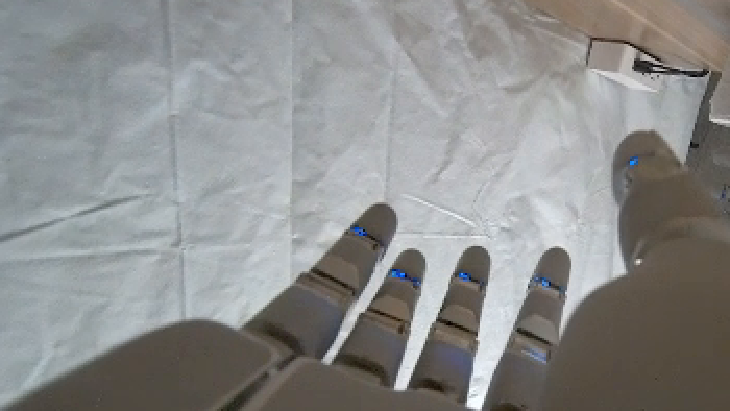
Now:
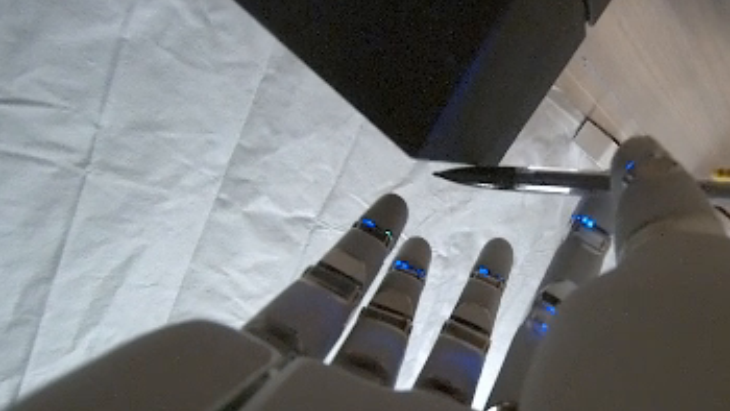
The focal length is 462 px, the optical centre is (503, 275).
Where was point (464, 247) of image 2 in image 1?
[522, 212]
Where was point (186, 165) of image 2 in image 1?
[257, 215]
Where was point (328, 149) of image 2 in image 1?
[369, 156]
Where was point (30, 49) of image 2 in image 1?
[107, 151]
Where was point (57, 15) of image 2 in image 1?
[118, 112]
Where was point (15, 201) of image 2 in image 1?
[137, 296]
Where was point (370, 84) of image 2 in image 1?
moved
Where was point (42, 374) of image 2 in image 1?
out of view
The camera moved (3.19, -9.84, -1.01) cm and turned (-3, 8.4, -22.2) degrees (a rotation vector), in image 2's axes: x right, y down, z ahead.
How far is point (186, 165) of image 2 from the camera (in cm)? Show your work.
Match in image 1: (257, 215)
Lens distortion: small, but non-square pixels can throw off triangulation
Depth by eye ~ 48.9 cm
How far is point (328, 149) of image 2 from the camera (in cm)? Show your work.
Match in image 1: (369, 156)
Lens distortion: small, but non-square pixels can throw off triangulation
Depth by eye ~ 56.3 cm
